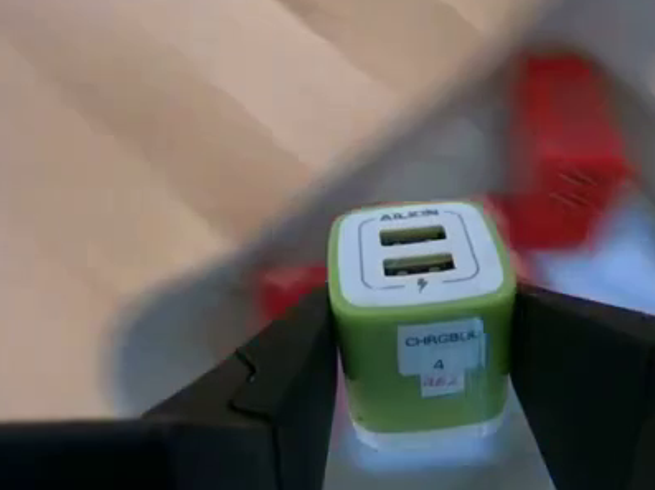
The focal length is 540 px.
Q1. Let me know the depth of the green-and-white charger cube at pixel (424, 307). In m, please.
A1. It's about 0.088 m away.

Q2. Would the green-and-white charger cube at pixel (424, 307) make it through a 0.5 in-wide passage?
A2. nope

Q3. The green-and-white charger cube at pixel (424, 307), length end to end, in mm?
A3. 48 mm or so.

